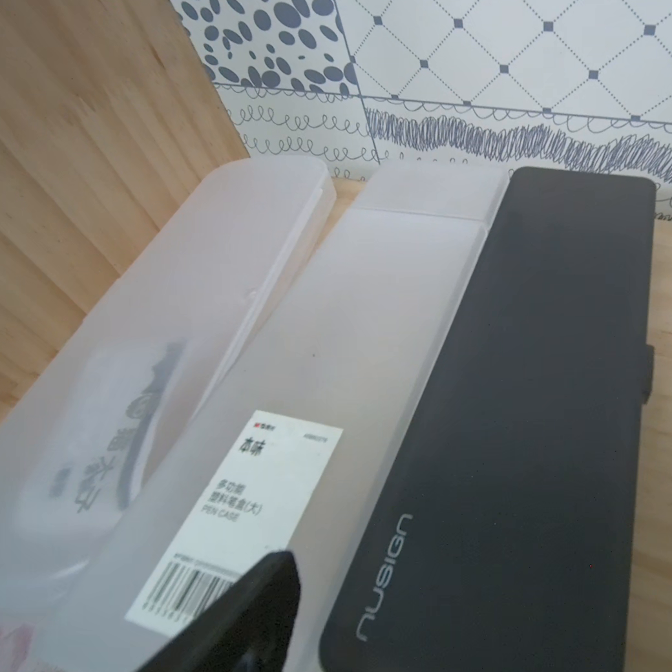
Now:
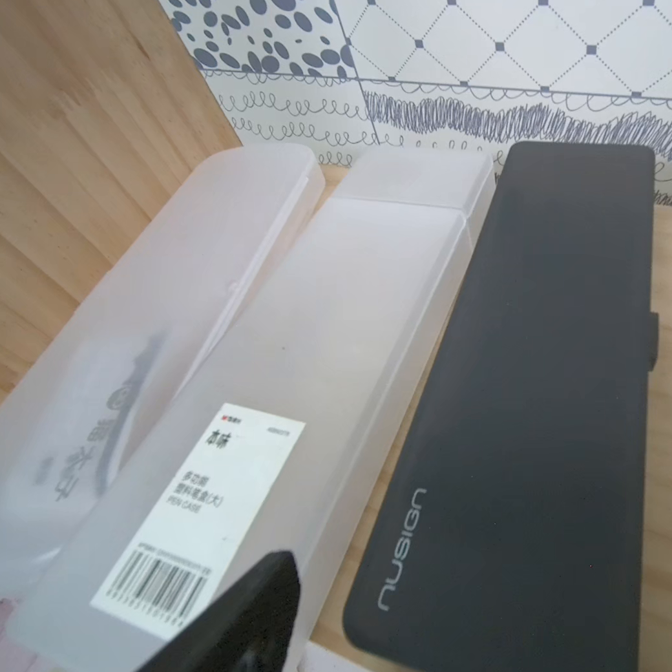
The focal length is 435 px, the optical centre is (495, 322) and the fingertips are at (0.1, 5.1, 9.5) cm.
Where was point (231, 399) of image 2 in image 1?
[261, 406]
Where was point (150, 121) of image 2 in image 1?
[163, 130]
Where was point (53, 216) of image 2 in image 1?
[63, 223]
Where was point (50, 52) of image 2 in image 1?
[68, 57]
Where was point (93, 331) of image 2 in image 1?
[105, 340]
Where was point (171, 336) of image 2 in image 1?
[191, 344]
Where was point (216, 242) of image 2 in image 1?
[231, 251]
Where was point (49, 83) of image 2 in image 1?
[66, 88]
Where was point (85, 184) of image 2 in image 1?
[96, 191]
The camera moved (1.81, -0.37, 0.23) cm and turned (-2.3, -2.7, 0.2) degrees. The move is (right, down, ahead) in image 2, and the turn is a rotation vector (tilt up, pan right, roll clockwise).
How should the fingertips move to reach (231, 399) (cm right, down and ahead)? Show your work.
In image 1: (261, 406)
Lens distortion: small
With the camera's turn undone = (261, 406) rotated by (2.3, 2.7, -0.2) degrees = (289, 387)
Parallax in x = 289 - 231 = 58 px
Pixels from centre = 289 - 495 = -206 px
Depth = (focal length * move right - pixels from centre * move ahead) / parallax = (435 * 1.81 - (-206) * 0.23) / 58 = (787.35 - (-47.38)) / 58 = 834.73 / 58 = 14.4 cm
Right of the camera ≈ -8.8 cm
Down from the camera ≈ 2.4 cm
Offset = (right, down, depth) - fingertips = (-8.8, 2.4, 14.4) - (0.1, 5.1, 9.5) = (-8.9, -2.7, 4.9) cm
Would the fingertips close on that exact spot? no
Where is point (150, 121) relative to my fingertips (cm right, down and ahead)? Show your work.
In image 1: (163, 130)
Lens distortion: small
With the camera's turn undone = (163, 130) rotated by (2.3, 2.7, -0.2) degrees = (188, 117)
Parallax in x = 188 - 150 = 38 px
Pixels from centre = 188 - 495 = -307 px
Depth = (focal length * move right - pixels from centre * move ahead) / parallax = (435 * 1.81 - (-307) * 0.23) / 38 = (787.35 - (-70.61)) / 38 = 857.96 / 38 = 22.6 cm
Right of the camera ≈ -18.0 cm
Down from the camera ≈ -9.8 cm
Offset = (right, down, depth) - fingertips = (-18.0, -9.8, 22.6) - (0.1, 5.1, 9.5) = (-18.1, -14.9, 13.1) cm
Would the fingertips close on that exact spot? no
